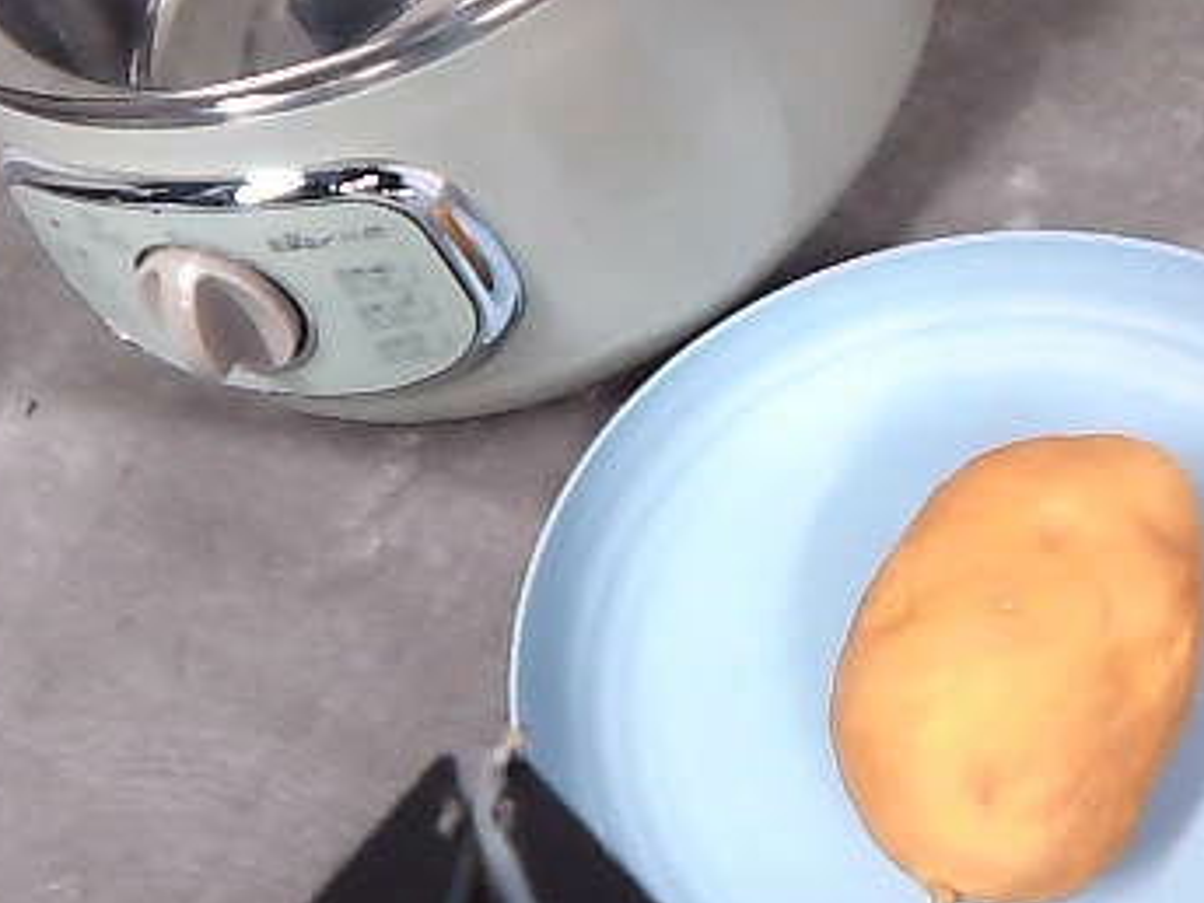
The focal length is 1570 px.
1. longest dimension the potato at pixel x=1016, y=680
0.093 m, roughly.
